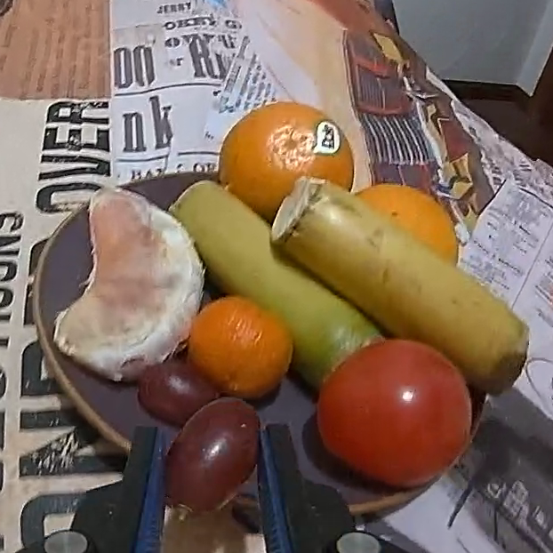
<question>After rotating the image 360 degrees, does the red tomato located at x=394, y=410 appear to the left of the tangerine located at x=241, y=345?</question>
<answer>no</answer>
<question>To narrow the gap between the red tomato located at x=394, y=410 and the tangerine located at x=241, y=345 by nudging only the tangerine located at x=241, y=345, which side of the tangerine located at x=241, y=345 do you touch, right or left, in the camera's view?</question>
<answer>left</answer>
